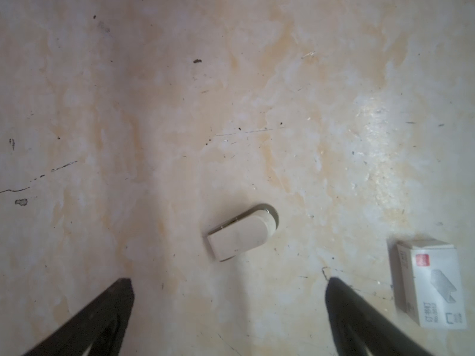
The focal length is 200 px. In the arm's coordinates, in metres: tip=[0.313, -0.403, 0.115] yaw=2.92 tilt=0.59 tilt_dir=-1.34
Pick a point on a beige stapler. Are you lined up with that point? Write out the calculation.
Beige stapler: at (242, 236)
Where the gripper would land: (249, 251)
Error right in the picture ≈ -0.005 m
Error up in the picture ≈ 0.011 m
Picture right, in the arm's axes = (cos(yaw), sin(yaw)) = (cos(2.92), sin(2.92)) = (-0.976, 0.220)
Picture up, in the arm's axes = (-sin(yaw), cos(yaw)) = (-0.220, -0.976)
Move = error right × picture right + error up × picture up = -0.005 × (-0.976, 0.220) + 0.011 × (-0.220, -0.976) = (0.002, -0.012) m
Goal = tip + move = (0.313, -0.403) + (0.002, -0.012) = (0.315, -0.415) m
Distance to move = √(0.002² + (-0.012)²) = 0.012 m
Lined up (within 0.02 m)? 0.012 < 0.02, so yes
